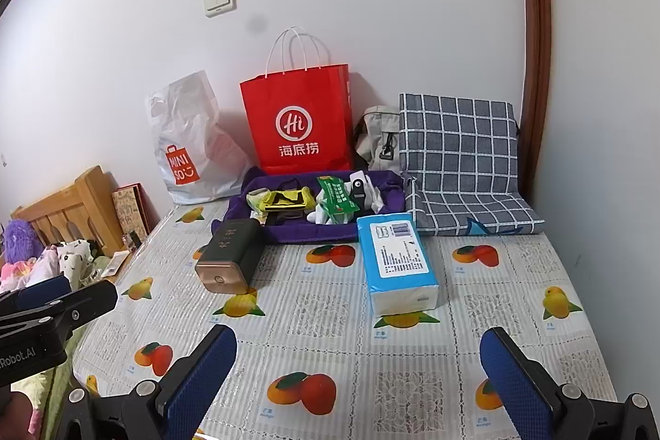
From the viewpoint of this photo, the blue tissue pack at 400,278 is 358 mm away.
The grey checked cloth at 457,146 lies at roughly 552 mm from the camera.
The real width of the blue tissue pack at 400,278 is roughly 86 mm.
A string stretched from the blue tissue pack at 400,278 to the purple towel at 292,230 would measure 228 mm.
